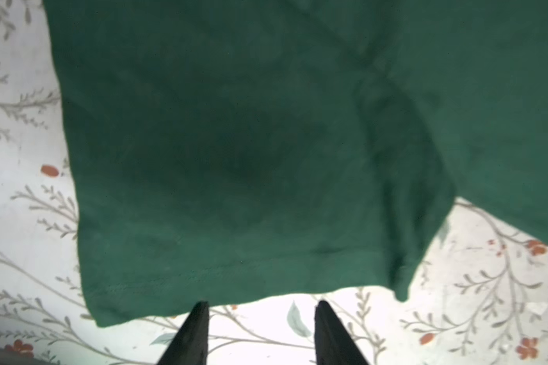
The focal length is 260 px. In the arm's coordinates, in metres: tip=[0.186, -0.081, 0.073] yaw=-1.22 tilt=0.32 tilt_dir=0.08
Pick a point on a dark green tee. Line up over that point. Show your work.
Dark green tee: at (303, 83)
Spot straight below the gripper: (248, 244)
Error right in the image: about 0.028 m
Error up in the image: about 0.083 m
Image right, in the arm's axes = (cos(yaw), sin(yaw)) = (cos(-1.22), sin(-1.22)) = (0.344, -0.939)
Image up, in the arm's axes = (-sin(yaw), cos(yaw)) = (0.939, 0.344)
Move = error right * image right + error up * image up = 0.028 * (0.344, -0.939) + 0.083 * (0.939, 0.344) = (0.088, 0.002) m
Goal = tip + move = (0.186, -0.081) + (0.088, 0.002) = (0.274, -0.079) m
Length of the move = sqrt(0.088^2 + 0.002^2) = 0.088 m
Lined up to begin with (within 0.02 m)? 0.088 >= 0.02, so no
